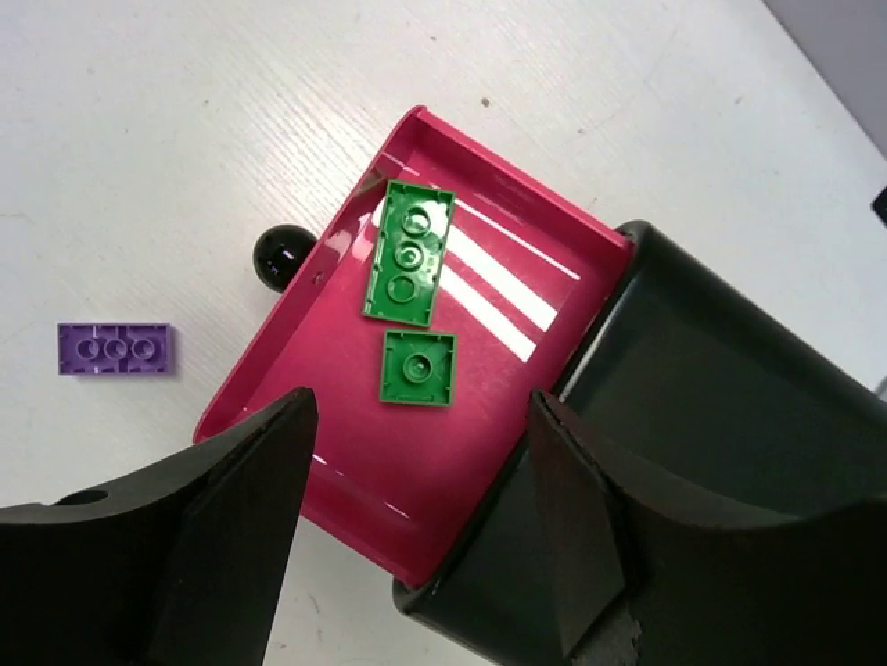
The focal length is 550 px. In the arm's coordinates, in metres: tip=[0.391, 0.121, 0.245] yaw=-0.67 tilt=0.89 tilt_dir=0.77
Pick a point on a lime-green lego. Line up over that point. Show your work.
Lime-green lego: pixel (417, 214)
Going straight down, the gripper lands at: (395, 377)
Error right in the picture ≈ 0.009 m
Error up in the picture ≈ 0.072 m
Picture right, in the arm's axes = (cos(yaw), sin(yaw)) = (cos(-0.67), sin(-0.67)) = (0.784, -0.621)
Picture up, in the arm's axes = (-sin(yaw), cos(yaw)) = (0.621, 0.784)
Move = error right · picture right + error up · picture up = 0.009 · (0.784, -0.621) + 0.072 · (0.621, 0.784) = (0.052, 0.051) m
Target = tip + move = (0.391, 0.121) + (0.052, 0.051) = (0.443, 0.172) m
Distance to move = √(0.052² + 0.051²) = 0.073 m
Lined up to begin with (within 0.02 m)? 0.073 ≥ 0.02, so no
